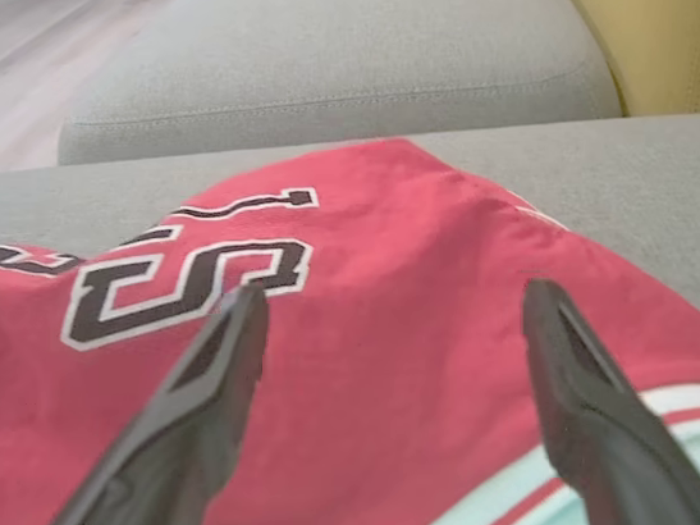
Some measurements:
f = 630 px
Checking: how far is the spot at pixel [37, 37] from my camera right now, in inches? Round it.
about 87 in
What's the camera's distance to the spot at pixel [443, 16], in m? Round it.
about 0.63 m
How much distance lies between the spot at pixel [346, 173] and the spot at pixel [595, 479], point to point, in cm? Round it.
about 16 cm
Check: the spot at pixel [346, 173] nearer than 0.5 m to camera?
yep
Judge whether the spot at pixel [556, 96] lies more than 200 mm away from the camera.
yep
